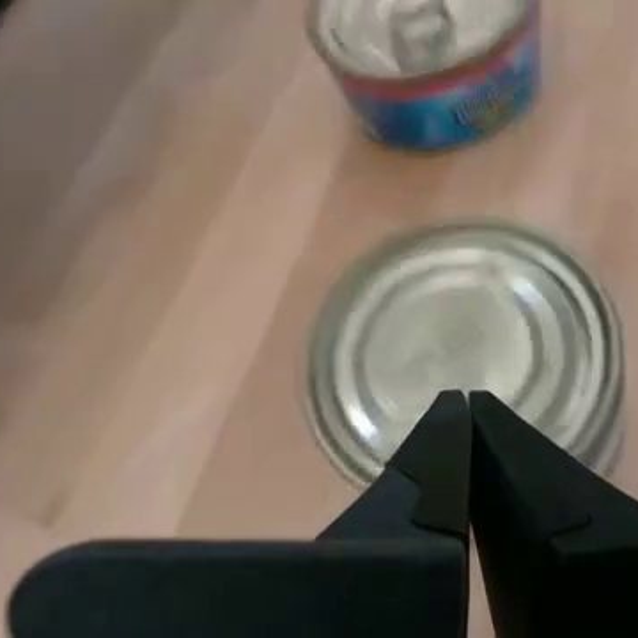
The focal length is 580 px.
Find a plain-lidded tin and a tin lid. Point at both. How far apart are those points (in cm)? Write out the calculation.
Plain-lidded tin: pixel (429, 59), depth ~ 19.1 cm
Tin lid: pixel (387, 38), depth ~ 20.0 cm
Difference across the image ~ 1.9 cm
Depth difference = 20.0 - 19.1 = 0.9 cm
Distance = sqrt(difference across the image**2 + depth difference**2) = sqrt(1.9**2 + 0.9**2) = 2.1 cm
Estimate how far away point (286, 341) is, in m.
0.205
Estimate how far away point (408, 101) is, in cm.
20.1
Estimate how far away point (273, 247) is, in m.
0.226
